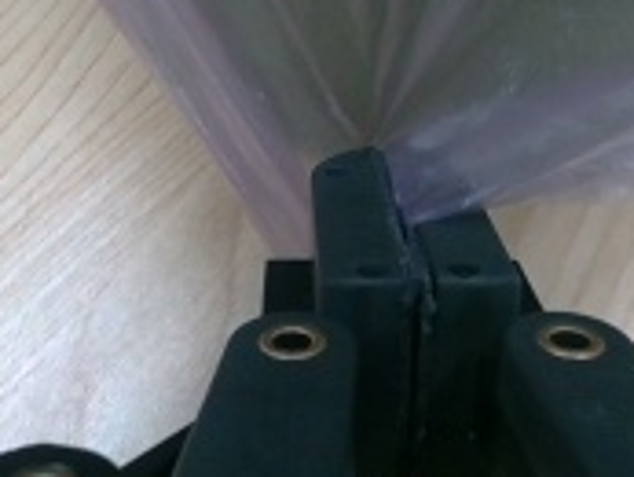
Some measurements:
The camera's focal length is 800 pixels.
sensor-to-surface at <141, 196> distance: 14.6 cm
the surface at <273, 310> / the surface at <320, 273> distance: 1.0 cm
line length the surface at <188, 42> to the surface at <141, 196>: 3.2 cm
